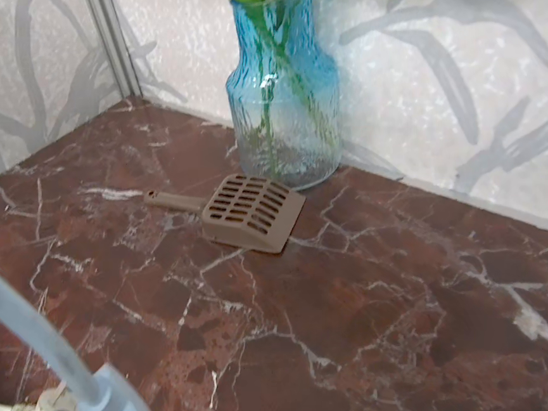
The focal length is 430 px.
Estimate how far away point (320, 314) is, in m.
0.36
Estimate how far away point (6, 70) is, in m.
0.68
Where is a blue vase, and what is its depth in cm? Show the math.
Pixel: (285, 76)
Endpoints: (267, 1), (302, 188)
Size in pixels = sqrt((302 - 267)^2 + (188 - 1)^2) = 190 px
True size ≈ 19.0 cm
Distance from the camera = focal length * true size / size in pixels = 430 * 19.0 / 190 = 43.0 cm
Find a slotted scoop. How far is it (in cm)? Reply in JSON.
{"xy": [251, 210], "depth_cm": 44.8}
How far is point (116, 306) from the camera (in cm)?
41.8
